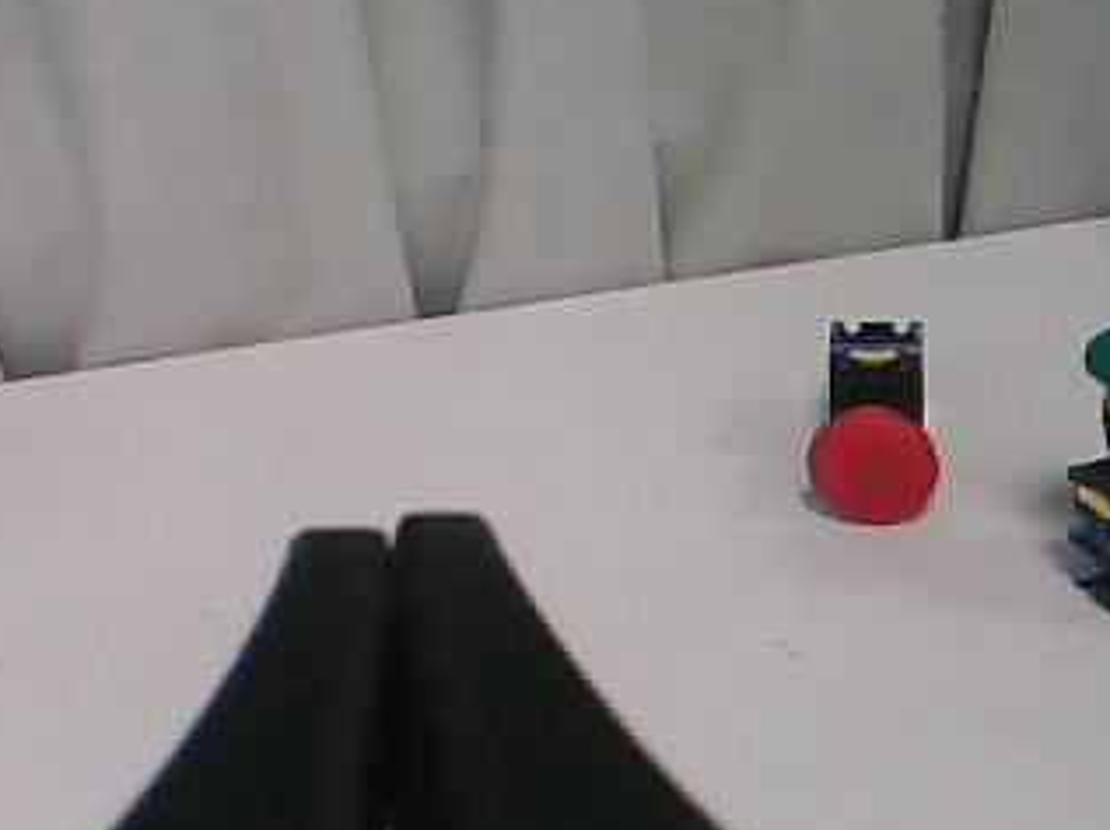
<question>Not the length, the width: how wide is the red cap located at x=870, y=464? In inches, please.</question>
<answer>approx. 1.5 inches</answer>
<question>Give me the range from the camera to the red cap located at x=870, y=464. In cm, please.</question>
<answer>approx. 51.5 centimetres</answer>
